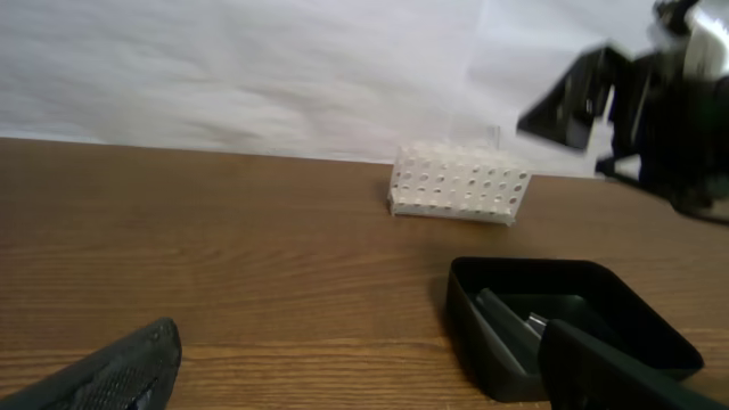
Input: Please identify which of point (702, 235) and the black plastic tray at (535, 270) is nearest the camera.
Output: black plastic tray at (535, 270)
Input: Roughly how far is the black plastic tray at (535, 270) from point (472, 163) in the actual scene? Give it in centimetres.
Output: 15.9
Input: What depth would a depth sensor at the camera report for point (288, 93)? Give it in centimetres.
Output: 58.2
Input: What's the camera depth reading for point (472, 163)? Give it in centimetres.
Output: 47.7
